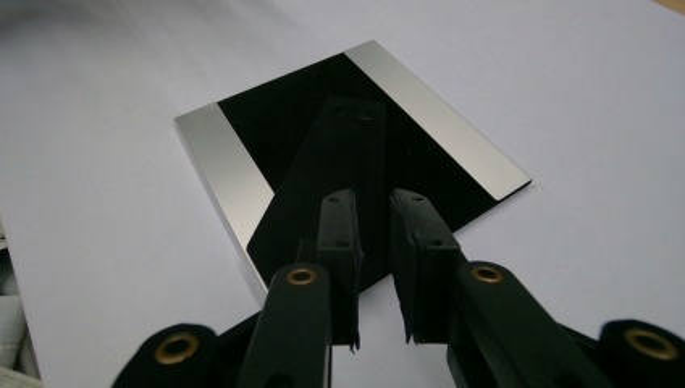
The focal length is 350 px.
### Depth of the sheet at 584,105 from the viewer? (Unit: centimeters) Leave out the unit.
24

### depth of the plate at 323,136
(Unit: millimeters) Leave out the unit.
222

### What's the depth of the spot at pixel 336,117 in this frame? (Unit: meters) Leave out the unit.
0.23

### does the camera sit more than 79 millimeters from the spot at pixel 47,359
yes

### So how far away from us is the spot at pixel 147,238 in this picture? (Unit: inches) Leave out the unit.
7

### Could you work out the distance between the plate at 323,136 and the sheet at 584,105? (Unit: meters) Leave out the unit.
0.18

